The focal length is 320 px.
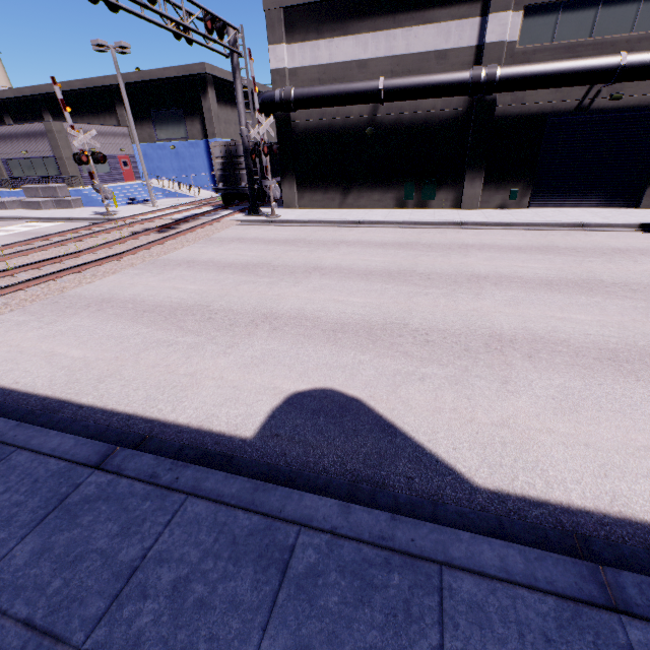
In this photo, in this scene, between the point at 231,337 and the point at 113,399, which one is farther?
the point at 231,337

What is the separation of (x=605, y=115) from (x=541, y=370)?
17.9 meters

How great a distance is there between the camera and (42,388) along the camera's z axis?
5.59m

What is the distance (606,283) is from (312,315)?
7988 mm

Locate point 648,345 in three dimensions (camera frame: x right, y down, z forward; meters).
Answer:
(5.99, 0.39, 6.02)

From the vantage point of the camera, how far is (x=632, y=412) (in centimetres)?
455

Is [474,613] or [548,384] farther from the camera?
[548,384]

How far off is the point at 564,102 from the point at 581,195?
4690mm

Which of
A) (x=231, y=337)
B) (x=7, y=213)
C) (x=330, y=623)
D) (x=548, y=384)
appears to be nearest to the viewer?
(x=330, y=623)

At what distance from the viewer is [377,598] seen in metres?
2.55

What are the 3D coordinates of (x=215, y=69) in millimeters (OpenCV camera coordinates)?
(-9931, -23234, 29562)

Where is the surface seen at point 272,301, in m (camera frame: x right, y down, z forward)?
(-1.38, -0.63, 8.59)

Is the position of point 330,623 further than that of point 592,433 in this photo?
No

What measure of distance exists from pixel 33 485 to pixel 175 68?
36.8 metres

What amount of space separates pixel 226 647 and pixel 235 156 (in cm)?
2329

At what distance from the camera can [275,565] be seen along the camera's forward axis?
2785 millimetres

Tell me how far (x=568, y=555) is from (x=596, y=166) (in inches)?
811

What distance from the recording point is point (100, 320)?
7949 millimetres

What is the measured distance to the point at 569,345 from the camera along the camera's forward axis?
612 cm

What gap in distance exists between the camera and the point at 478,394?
5012 millimetres

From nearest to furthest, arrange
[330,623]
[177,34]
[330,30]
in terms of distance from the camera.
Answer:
[330,623], [177,34], [330,30]

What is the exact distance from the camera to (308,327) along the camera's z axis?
7.19 meters

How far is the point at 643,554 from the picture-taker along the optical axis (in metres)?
2.92
